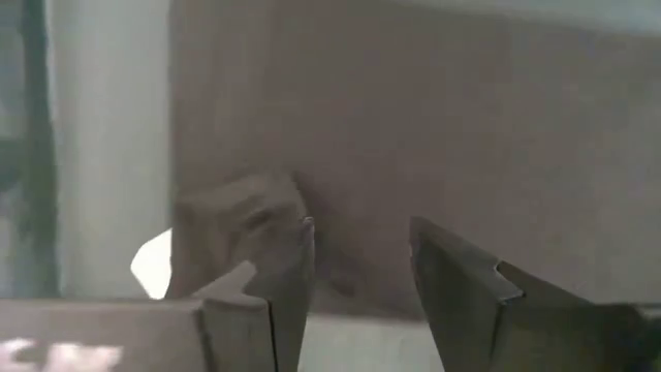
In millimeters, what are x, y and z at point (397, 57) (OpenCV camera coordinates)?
(26, -48, 128)

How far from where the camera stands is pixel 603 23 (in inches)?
5.03

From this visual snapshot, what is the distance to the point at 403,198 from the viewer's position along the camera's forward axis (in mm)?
139

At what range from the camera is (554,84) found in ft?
0.429

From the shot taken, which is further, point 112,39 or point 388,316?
point 388,316

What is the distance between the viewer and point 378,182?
13.7cm

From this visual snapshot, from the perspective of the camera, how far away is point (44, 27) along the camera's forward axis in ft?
0.398

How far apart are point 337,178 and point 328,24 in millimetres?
59

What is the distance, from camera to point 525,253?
14.4 centimetres

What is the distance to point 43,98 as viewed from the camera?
0.407ft

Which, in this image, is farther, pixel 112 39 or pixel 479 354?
pixel 112 39

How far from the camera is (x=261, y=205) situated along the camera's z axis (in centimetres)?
13.2

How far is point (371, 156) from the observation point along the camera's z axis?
13.4 centimetres

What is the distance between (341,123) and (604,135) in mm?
108

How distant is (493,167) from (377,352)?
0.095 m

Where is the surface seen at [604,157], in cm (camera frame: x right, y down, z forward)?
(11.4, -1.1, 13.8)

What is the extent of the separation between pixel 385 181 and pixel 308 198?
32 millimetres

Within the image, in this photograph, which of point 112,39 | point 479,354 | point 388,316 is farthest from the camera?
point 388,316

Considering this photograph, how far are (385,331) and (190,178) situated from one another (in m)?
0.106

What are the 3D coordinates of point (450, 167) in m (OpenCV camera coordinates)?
(0.049, -0.006, 0.136)

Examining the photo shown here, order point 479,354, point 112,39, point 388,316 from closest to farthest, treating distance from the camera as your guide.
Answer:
point 479,354 → point 112,39 → point 388,316

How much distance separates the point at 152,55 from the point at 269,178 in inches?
2.45
